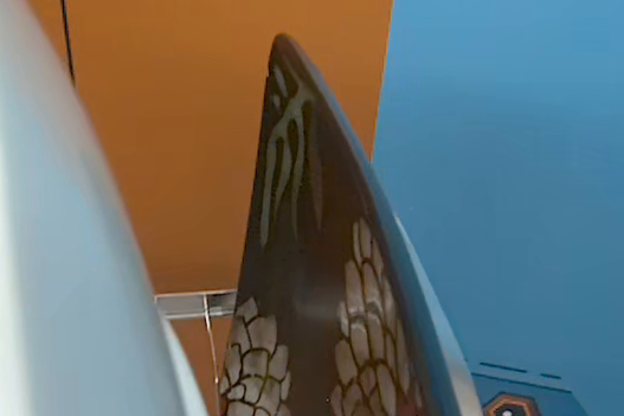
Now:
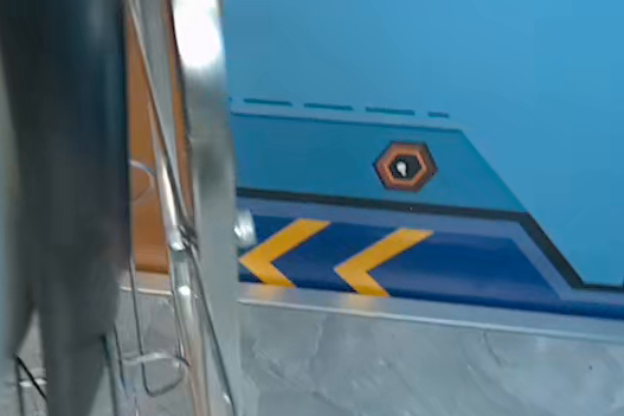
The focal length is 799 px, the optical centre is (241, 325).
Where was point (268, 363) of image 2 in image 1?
out of view
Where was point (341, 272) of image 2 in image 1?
out of view
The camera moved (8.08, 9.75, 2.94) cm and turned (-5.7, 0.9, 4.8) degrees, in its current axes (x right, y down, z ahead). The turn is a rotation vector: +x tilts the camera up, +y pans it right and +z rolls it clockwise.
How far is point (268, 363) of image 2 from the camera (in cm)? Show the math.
Match in image 1: out of view, so can't triangulate
Depth ≈ 62.6 cm
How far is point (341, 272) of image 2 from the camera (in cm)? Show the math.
Match in image 1: out of view, so can't triangulate
Depth ≈ 68.7 cm
